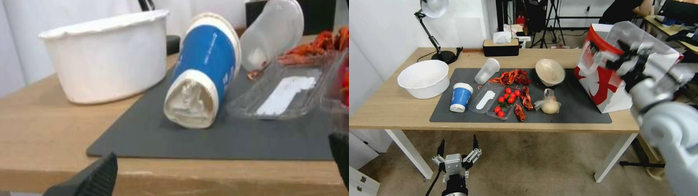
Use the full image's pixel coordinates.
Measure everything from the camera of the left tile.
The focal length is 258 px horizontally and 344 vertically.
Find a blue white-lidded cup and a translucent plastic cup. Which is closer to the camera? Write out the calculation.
Blue white-lidded cup: at (204, 76), depth ≈ 28.5 cm
Translucent plastic cup: at (272, 32), depth ≈ 47.0 cm
Depths: 28.5 < 47.0
Answer: blue white-lidded cup
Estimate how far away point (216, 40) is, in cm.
32.7
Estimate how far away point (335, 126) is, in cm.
24.5
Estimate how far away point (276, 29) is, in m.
0.475
